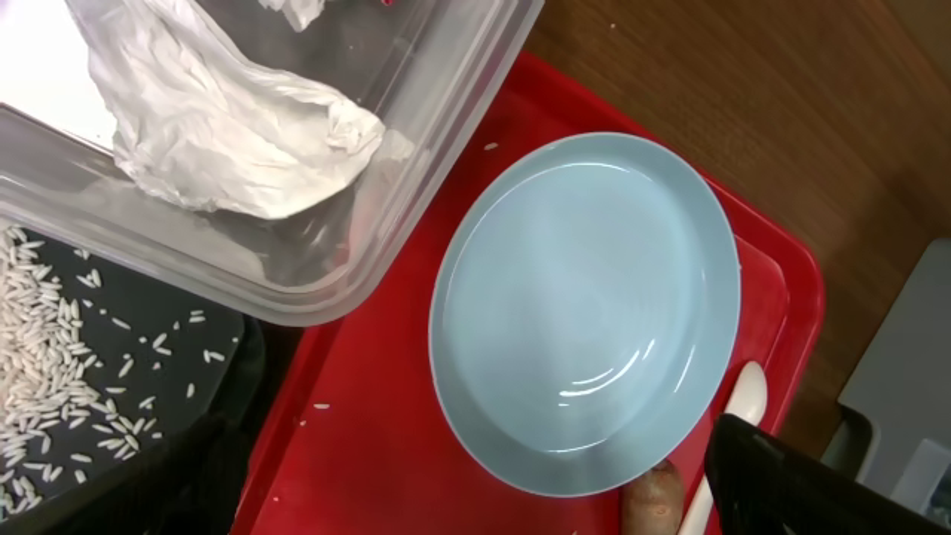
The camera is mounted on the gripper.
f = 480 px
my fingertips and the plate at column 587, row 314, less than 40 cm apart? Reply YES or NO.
YES

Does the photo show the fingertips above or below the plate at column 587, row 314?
below

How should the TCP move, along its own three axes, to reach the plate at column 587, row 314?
6.1 cm right / 6.6 cm down / 15.6 cm forward

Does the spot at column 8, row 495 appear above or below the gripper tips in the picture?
below

